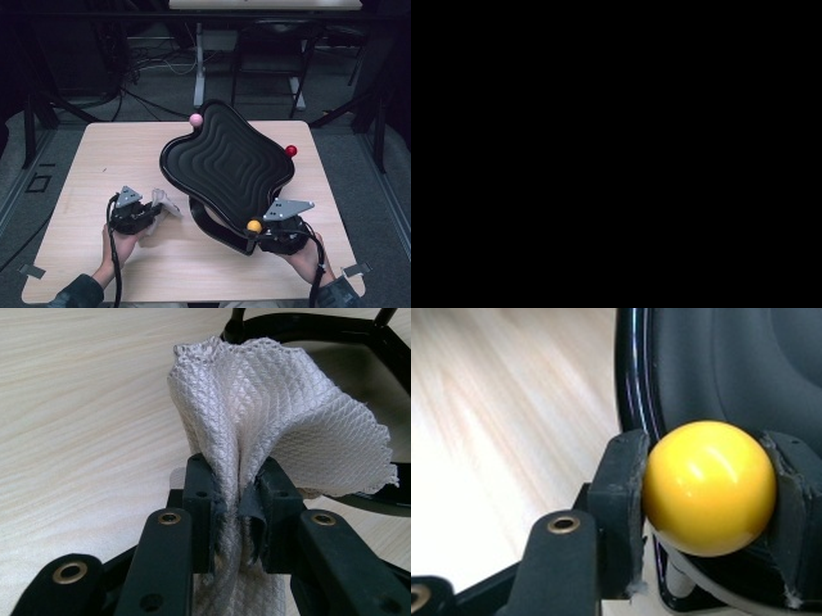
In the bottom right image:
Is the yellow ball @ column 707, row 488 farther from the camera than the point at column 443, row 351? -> No.
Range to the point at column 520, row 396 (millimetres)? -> About 280 mm.
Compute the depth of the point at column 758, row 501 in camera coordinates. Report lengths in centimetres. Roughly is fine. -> About 9 cm.
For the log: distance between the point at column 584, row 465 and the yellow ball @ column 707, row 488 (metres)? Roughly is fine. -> About 0.17 m.
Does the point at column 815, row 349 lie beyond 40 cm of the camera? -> No.
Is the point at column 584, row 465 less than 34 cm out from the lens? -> Yes.
